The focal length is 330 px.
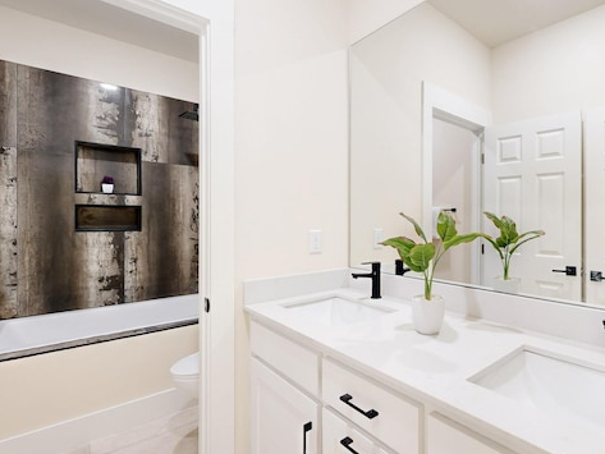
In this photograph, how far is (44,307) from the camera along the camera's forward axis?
264cm

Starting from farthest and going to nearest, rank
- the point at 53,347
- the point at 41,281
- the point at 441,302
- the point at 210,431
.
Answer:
the point at 41,281 → the point at 53,347 → the point at 210,431 → the point at 441,302

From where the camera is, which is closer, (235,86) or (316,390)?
(316,390)

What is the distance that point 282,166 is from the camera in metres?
1.56

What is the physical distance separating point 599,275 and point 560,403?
1.29 ft

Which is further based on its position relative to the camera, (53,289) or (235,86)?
(53,289)

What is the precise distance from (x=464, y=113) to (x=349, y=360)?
1046 mm

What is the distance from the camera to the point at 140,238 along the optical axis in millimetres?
2997

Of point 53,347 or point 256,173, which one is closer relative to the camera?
point 256,173

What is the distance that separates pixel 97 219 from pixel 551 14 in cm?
313

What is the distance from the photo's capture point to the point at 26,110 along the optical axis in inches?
101

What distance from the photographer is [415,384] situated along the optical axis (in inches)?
28.6

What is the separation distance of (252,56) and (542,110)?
1.16 m

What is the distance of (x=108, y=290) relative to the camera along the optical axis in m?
2.86

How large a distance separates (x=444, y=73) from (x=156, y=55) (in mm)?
2642

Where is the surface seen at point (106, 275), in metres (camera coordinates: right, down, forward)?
(-1.52, 0.38, 2.86)

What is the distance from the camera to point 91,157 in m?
2.84

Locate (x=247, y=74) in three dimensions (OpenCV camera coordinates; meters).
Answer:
(-0.22, -0.65, 1.45)

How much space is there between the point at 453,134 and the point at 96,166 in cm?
272

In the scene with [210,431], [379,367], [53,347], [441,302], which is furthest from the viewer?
[53,347]

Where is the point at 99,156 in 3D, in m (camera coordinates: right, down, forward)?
(-1.59, -0.57, 2.87)

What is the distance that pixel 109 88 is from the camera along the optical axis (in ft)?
9.28

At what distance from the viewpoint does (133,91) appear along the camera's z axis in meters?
2.92
